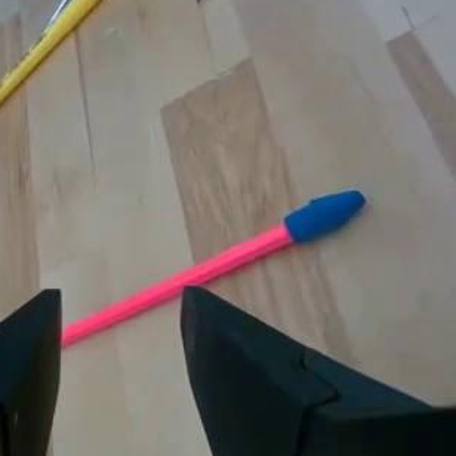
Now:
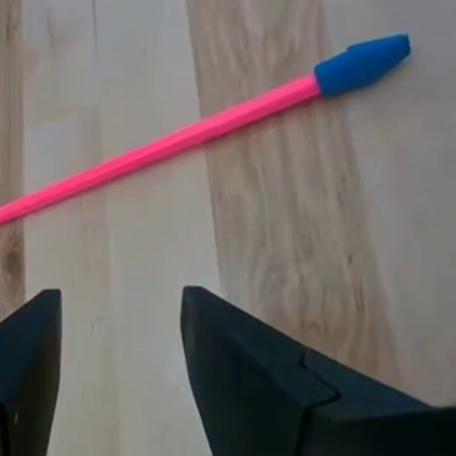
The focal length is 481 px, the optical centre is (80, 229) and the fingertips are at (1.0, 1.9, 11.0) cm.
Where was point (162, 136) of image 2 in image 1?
[163, 279]
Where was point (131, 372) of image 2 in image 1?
out of view
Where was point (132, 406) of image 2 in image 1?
out of view
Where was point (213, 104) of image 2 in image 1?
[204, 248]
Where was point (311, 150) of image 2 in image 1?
[294, 291]
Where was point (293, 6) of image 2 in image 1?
[261, 163]
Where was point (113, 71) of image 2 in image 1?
[113, 218]
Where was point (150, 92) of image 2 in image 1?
[147, 237]
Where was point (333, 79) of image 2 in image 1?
[301, 229]
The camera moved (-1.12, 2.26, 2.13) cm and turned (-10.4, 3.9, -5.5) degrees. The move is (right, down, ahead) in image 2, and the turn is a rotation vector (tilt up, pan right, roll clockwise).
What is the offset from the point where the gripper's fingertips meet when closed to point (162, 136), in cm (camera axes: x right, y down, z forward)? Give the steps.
Match in image 1: (163, 279)
Lens distortion: small
With the camera's turn undone = (163, 279) rotated by (10.4, -3.9, 5.5) degrees = (128, 198)
Disparity in y = 198 - 136 = 62 px
Pixels from centre = 198 - 229 = -31 px
Depth = (focal length × move down - pixels from centre × move ahead) / disparity = (481 × 2.26 - (-31) × 2.13) / 62 = (1087.06 - (-66.03)) / 62 = 1153.09 / 62 = 18.6 cm
Right of the camera = (x - centre x) × depth / focal length = (162 - 80) × 18.6 / 481 = 3.2 cm
Down from the camera = (y - centre y) × depth / focal length = (136 - 229) × 18.6 / 481 = -3.6 cm
From the fingertips = (right, down, depth) - fingertips = (3.2, -3.6, 18.6) - (1.0, 1.9, 11.0) = (2.2, -5.5, 7.6) cm
Would the fingertips close on that exact spot? no
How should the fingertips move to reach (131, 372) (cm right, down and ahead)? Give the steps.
Match in image 1: out of view, so can't triangulate
Estimated depth ≈ 17.4 cm
Right of the camera = (x - centre x) × depth / focal length = (131 - 80) × 17.4 / 481 = 1.8 cm
Down from the camera = (y - centre y) × depth / focal length = (372 - 229) × 17.4 / 481 = 5.2 cm
From the fingertips = (right, down, depth) - fingertips = (1.8, 5.2, 17.4) - (1.0, 1.9, 11.0) = (0.8, 3.3, 6.4) cm
Would the fingertips close on that exact spot? no
